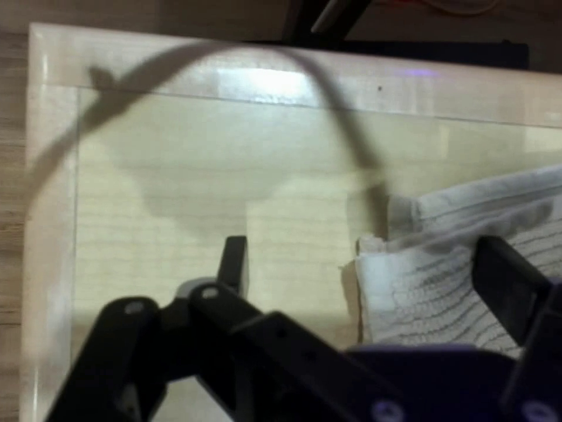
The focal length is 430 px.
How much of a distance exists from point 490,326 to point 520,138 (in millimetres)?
79

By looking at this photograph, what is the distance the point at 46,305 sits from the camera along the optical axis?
0.166 metres

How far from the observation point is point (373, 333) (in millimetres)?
176

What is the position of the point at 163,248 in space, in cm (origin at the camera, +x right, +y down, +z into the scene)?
(-4.6, 1.4, 16.7)

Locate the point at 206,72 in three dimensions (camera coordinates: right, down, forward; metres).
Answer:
(-0.028, -0.053, 0.163)

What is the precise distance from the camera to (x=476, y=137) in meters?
0.175

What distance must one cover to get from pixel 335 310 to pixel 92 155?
113 mm

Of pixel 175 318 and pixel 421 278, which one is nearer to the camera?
pixel 175 318

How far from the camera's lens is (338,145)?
0.170 metres

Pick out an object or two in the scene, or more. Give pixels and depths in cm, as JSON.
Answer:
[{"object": "towel", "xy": [428, 293], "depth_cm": 17.2}]

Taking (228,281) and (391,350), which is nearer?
(391,350)

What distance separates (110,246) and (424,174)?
0.127 metres

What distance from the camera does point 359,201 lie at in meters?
0.173

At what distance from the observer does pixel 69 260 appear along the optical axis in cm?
16.5

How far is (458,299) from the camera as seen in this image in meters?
0.174

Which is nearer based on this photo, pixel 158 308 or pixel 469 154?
pixel 158 308

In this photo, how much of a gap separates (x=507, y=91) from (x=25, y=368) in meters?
0.223

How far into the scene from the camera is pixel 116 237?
16.5 cm
